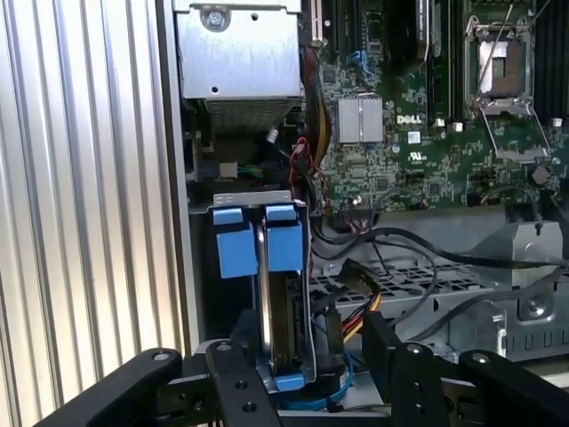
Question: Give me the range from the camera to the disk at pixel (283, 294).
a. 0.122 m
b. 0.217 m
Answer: b

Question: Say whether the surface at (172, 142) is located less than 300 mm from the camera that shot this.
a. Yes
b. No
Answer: a

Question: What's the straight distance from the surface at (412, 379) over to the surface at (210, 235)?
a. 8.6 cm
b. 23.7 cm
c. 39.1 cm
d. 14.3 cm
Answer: d

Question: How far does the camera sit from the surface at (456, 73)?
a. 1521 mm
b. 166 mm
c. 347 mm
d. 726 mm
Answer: c

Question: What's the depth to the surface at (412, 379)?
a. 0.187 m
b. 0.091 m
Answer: b

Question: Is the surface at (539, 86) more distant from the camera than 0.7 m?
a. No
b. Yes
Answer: a

